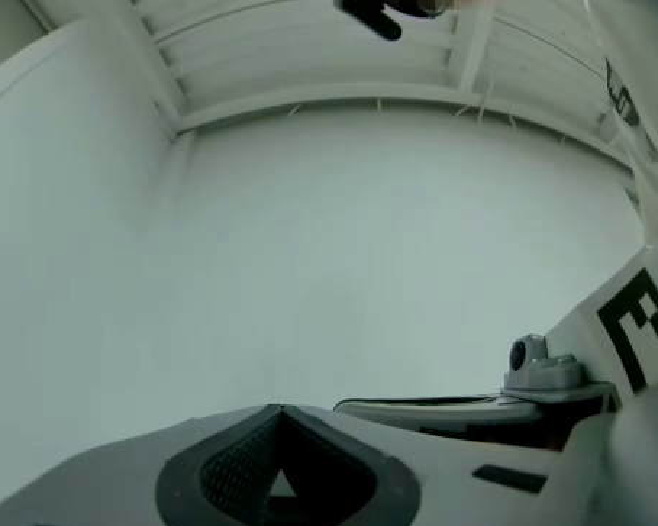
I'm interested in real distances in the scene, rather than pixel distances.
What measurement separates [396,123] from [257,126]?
949 mm

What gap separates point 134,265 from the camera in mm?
864

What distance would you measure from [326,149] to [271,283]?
0.883m

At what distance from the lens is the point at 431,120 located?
58.39 inches

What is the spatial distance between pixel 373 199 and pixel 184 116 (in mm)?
1487

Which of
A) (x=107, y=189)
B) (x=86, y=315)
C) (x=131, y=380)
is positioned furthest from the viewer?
(x=107, y=189)

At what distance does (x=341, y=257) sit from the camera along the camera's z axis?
0.953 metres

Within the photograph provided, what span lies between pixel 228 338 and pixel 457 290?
0.985m

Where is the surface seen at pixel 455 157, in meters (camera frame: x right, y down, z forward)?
(0.804, -0.669, 1.305)

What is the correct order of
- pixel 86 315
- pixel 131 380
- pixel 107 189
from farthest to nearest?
pixel 107 189, pixel 131 380, pixel 86 315

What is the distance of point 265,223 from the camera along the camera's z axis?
3.400 ft

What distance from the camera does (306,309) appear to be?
0.844 m

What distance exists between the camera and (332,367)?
0.748 meters

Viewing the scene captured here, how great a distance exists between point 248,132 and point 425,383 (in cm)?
176.4

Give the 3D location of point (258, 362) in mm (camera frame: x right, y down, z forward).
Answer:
(-259, 381, 741)

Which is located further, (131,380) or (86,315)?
(131,380)

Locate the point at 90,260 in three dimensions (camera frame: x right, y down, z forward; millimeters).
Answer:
(-1016, -64, 611)

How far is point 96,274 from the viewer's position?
632mm

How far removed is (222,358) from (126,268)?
719mm

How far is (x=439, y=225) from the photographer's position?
1054 millimetres

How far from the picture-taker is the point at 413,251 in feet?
3.215

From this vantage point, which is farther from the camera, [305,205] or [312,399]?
[305,205]

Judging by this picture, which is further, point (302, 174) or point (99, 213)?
point (302, 174)
